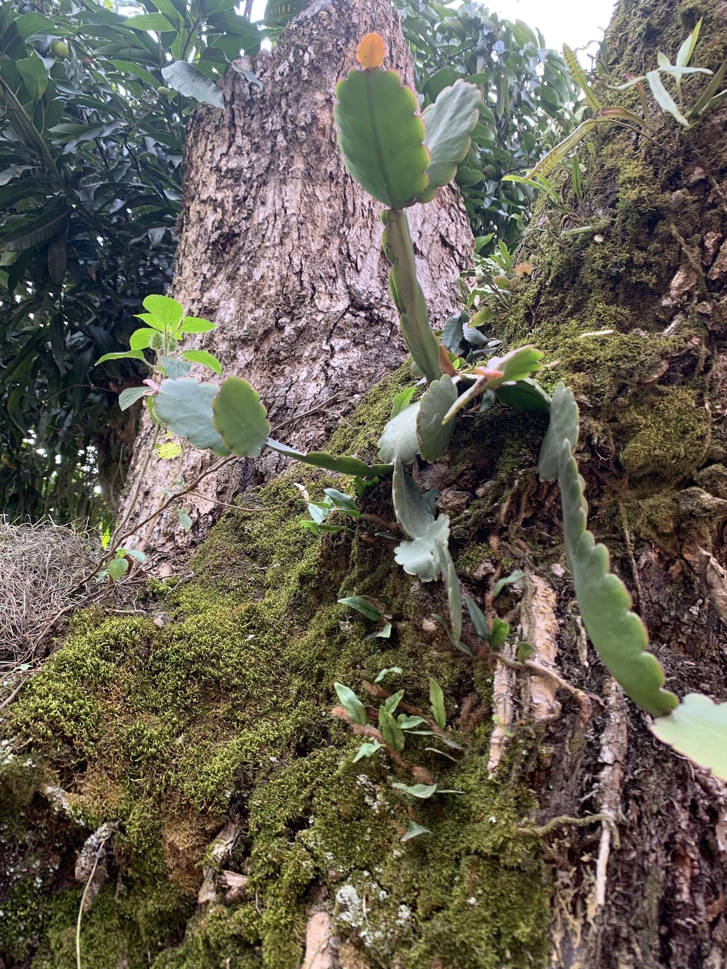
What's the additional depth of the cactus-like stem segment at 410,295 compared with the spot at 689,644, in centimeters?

~5.5 centimetres

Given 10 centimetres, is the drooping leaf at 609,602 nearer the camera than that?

no

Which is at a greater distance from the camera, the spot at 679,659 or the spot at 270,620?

the spot at 270,620

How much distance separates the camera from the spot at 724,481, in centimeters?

~40.5 centimetres

